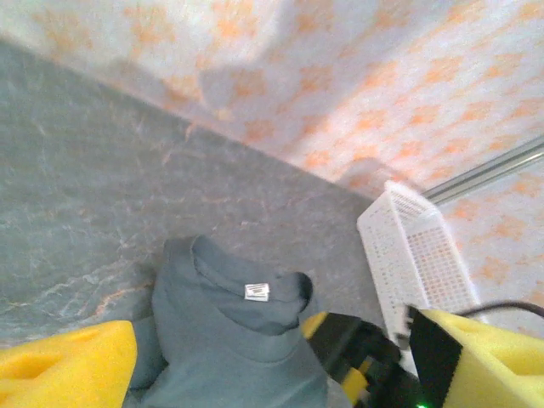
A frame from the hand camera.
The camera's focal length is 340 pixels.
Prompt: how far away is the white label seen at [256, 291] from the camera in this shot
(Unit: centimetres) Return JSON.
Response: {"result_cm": 36.2}

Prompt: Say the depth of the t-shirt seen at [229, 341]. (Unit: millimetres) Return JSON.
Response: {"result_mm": 320}

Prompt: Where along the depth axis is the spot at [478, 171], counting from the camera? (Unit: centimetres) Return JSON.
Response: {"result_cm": 72.6}

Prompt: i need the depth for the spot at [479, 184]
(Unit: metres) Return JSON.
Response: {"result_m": 0.731}

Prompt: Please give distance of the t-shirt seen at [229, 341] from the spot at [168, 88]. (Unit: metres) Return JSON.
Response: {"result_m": 0.331}

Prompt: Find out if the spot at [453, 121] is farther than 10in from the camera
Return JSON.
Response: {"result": true}

